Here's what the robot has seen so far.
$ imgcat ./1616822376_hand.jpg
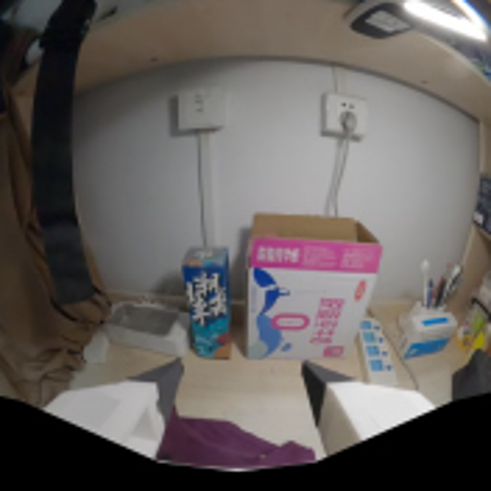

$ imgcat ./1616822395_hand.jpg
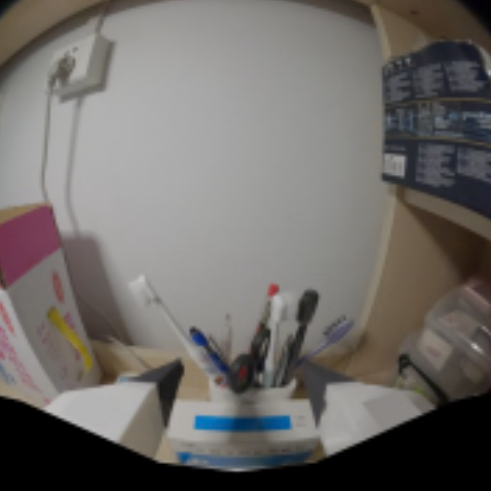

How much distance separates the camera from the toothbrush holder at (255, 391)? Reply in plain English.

I'd say 206 millimetres.

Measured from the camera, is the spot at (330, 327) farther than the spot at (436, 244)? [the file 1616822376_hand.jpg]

No.

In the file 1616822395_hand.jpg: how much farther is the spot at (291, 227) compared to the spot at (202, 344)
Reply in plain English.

141 millimetres, approximately.

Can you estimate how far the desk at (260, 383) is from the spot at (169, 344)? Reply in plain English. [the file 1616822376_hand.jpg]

They're about 206 millimetres apart.

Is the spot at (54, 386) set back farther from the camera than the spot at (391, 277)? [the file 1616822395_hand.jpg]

No.

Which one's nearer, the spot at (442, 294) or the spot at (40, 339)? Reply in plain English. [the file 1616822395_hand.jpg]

The nearer one is the spot at (40, 339).

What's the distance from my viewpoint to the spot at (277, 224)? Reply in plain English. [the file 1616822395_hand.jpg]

The depth is 329 millimetres.

